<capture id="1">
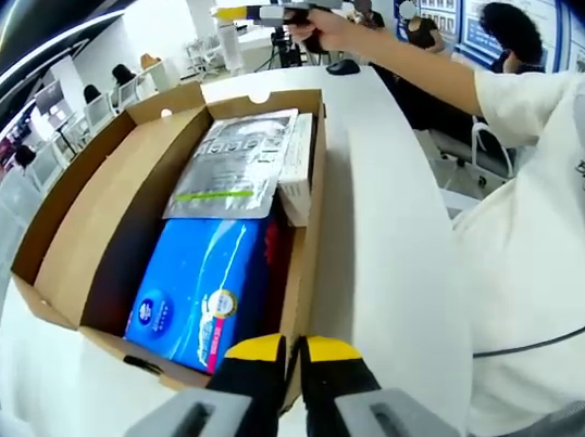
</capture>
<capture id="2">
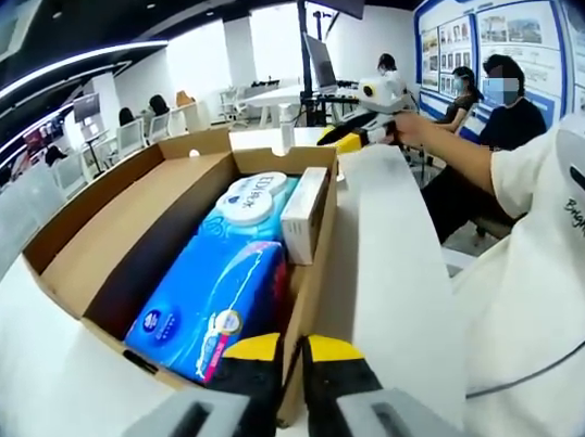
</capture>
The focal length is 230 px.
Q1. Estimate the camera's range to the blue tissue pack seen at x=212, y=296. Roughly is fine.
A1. 6 inches, roughly.

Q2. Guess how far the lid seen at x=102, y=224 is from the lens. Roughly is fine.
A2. About 8 inches.

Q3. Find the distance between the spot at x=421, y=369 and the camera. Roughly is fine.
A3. Roughly 6 inches from the viewpoint.

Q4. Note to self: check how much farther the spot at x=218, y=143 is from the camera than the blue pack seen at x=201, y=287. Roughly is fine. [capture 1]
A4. 4 inches.

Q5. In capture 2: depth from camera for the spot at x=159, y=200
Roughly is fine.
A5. Estimated at 9 inches.

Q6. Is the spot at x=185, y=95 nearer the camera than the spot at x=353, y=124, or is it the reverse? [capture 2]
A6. Looks like the spot at x=353, y=124.

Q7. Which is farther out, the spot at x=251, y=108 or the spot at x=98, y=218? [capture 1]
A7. My answer is the spot at x=251, y=108.

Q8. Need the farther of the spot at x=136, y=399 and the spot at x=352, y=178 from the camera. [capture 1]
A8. The spot at x=352, y=178, it's more distant.

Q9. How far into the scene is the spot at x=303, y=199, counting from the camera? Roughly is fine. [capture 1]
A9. Approximately 8 inches.

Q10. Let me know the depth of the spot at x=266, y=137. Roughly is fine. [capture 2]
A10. Maybe 28 inches.

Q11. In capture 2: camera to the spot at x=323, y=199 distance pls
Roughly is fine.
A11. I'd say 10 inches.

